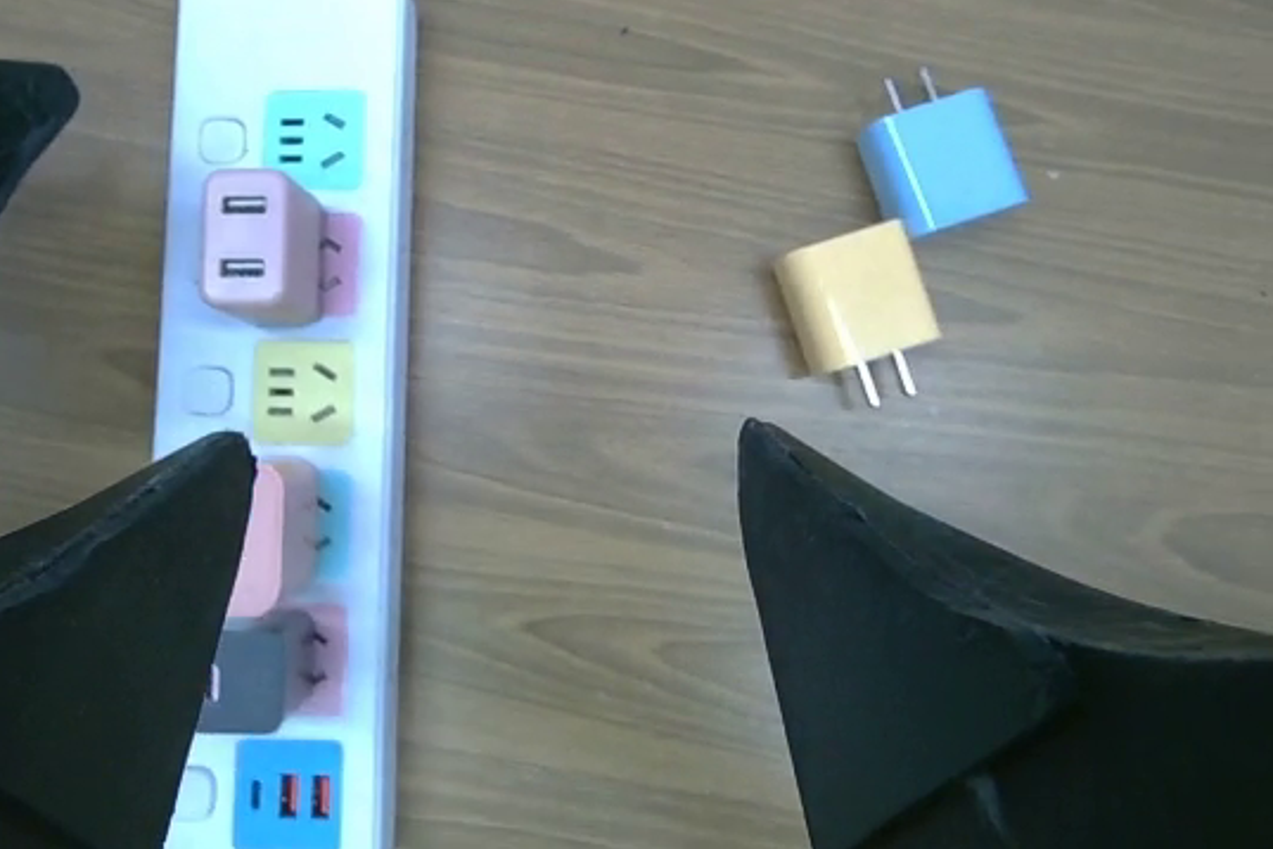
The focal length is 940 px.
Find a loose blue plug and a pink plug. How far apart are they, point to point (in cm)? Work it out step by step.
Loose blue plug: pixel (942, 160), depth ≈ 30.8 cm
Pink plug: pixel (259, 247), depth ≈ 26.6 cm
Gap across the image ≈ 21.6 cm
Depth gap = 30.8 - 26.6 = 4.2 cm
Distance = sqrt(gap across the image^2 + depth gap^2) = sqrt(21.6^2 + 4.2^2) = 22.0 cm
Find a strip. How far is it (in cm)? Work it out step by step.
Location: (366, 228)
Opposite edges: (152, 427), (406, 434)
Size in the image = sqrt((406 - 152)^2 + (434 - 427)^2) = 254 px
Physical size ≈ 8.1 cm
Depth = focal length * physical size / size in the image = 940 * 8.1 / 254 = 30.0 cm
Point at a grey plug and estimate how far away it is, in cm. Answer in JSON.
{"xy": [254, 674], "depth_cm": 26.0}
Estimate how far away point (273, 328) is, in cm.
30.4
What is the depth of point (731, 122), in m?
0.340
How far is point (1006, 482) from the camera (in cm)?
32.4
